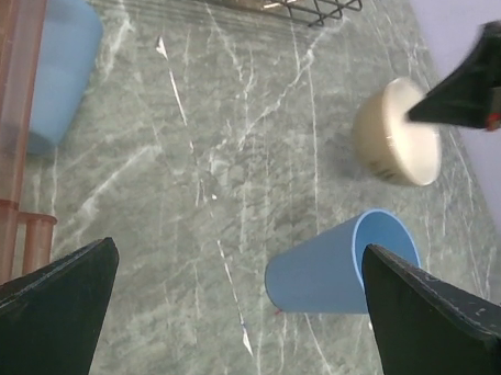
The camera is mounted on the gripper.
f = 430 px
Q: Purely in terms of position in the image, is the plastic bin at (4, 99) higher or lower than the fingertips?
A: Higher
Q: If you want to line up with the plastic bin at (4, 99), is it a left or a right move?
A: Left
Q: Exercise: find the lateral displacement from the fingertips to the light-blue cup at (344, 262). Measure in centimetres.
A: 7.4 cm to the right
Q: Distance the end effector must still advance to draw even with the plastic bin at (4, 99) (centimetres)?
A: Approx. 6.1 cm
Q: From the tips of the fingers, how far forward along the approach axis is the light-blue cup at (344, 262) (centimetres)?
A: Approx. 9.4 cm
